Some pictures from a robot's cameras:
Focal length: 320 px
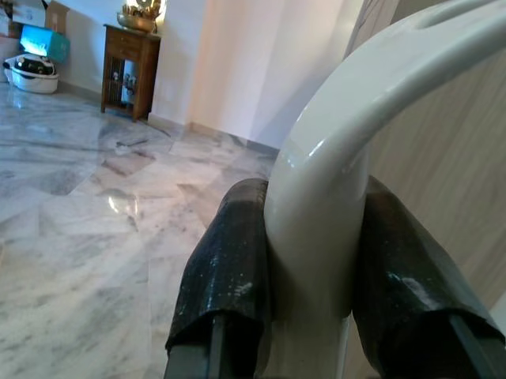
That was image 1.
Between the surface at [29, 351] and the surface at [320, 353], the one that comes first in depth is the surface at [320, 353].
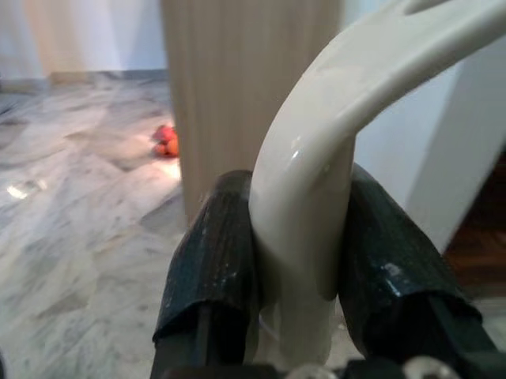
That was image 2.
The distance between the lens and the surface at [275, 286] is 0.07 m.
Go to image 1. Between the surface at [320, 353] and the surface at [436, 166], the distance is 0.71 m.
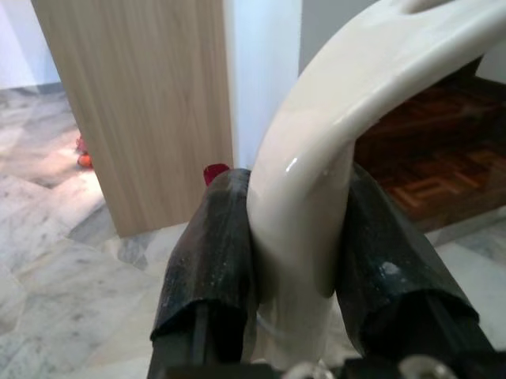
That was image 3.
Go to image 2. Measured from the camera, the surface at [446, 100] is 0.50 m away.
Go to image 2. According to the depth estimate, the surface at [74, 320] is 0.88 m from the camera.
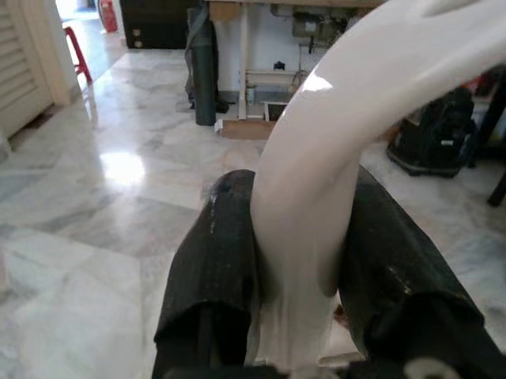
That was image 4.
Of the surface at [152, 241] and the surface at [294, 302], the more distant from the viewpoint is the surface at [152, 241].
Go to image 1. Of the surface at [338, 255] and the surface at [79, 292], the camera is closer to the surface at [338, 255].
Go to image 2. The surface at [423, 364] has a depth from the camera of 0.09 m.
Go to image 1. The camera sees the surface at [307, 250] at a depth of 0.06 m.
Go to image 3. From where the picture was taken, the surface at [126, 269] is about 1.05 m away.
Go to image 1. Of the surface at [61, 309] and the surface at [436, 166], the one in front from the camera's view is the surface at [436, 166].
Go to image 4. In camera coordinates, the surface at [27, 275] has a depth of 1.01 m.
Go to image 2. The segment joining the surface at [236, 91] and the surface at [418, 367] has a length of 0.86 m.
